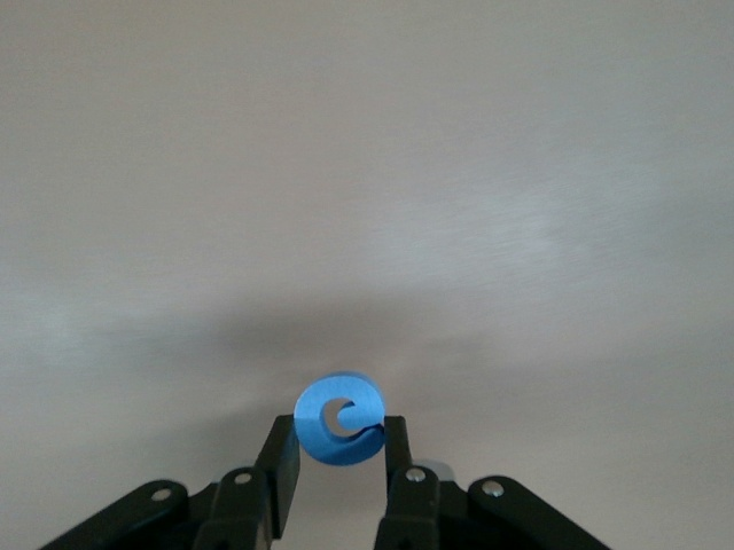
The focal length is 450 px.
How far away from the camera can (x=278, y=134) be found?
21.7 cm

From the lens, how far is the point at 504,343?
210 millimetres

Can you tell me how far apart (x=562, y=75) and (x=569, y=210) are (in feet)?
0.213

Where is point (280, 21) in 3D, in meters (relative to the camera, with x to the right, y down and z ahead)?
(-0.044, -0.127, 0.218)

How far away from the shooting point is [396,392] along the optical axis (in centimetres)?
21.2

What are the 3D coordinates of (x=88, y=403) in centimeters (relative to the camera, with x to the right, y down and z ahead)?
(-14.0, 6.4, 22.0)

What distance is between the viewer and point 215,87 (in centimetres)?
21.9

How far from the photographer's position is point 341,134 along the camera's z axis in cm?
21.5

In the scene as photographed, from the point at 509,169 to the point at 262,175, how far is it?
119 mm

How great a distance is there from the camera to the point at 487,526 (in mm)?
102

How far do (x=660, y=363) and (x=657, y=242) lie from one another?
0.187 ft

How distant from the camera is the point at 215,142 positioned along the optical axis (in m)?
0.218

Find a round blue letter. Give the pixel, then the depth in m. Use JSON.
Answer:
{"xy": [341, 418], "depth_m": 0.149}

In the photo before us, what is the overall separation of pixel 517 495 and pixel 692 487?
0.158 m

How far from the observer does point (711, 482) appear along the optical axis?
0.669 feet
